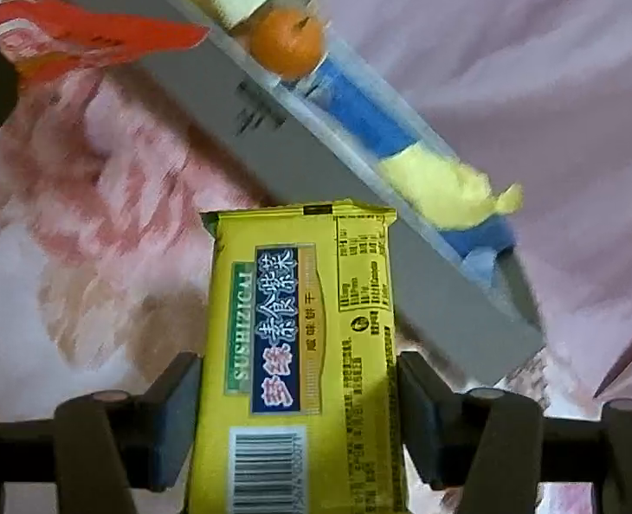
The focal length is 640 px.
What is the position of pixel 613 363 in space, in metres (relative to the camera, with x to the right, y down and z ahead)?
(0.322, 0.118, 0.636)

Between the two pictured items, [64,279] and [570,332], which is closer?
[64,279]

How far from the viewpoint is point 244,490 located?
0.415 ft

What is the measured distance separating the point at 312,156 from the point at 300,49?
2.47 inches

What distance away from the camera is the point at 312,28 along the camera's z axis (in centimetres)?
28.5

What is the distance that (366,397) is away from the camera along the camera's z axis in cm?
13.8

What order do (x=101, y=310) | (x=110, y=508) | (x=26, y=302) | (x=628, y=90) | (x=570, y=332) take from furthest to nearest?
(x=570, y=332) > (x=628, y=90) > (x=101, y=310) > (x=26, y=302) > (x=110, y=508)

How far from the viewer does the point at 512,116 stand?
533 millimetres

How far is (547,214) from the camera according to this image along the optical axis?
587 mm

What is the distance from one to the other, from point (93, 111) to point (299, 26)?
0.103m

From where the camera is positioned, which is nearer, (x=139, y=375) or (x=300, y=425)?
(x=300, y=425)

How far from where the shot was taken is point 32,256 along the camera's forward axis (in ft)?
0.790

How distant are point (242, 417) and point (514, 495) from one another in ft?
0.253

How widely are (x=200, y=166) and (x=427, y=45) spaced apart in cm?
32.8

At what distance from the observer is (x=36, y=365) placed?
8.38 inches

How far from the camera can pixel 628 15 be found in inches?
18.58

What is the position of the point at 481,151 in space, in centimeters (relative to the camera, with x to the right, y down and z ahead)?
(14.9, -9.3, 55.7)

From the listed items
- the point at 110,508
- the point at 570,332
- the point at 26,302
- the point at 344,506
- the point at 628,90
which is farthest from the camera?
the point at 570,332

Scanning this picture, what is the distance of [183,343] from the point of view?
26.9 cm

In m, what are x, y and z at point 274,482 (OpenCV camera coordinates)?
(-0.008, 0.047, 0.127)

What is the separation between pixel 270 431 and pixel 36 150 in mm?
196

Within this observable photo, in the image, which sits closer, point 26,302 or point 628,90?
point 26,302

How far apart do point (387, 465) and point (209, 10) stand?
0.779ft
